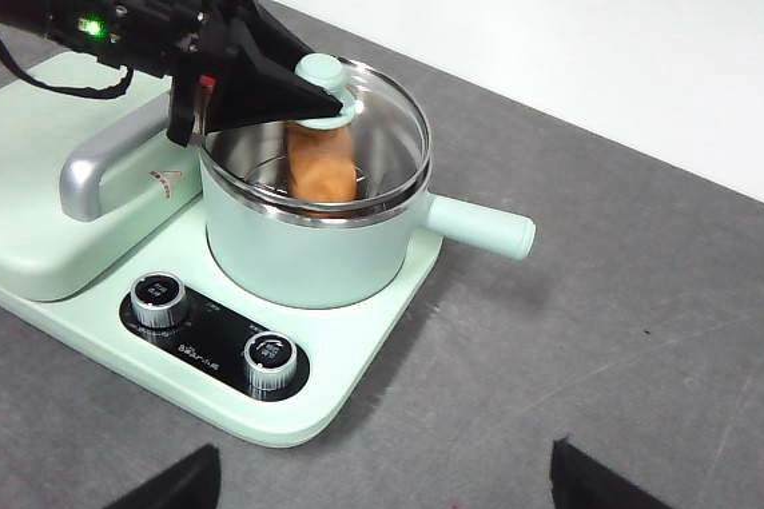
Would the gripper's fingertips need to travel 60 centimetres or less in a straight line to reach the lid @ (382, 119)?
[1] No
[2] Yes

2

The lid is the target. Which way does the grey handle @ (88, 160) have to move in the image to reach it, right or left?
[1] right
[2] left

1

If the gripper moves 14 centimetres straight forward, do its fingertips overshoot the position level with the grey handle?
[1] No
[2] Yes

1

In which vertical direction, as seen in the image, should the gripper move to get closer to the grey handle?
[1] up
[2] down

1

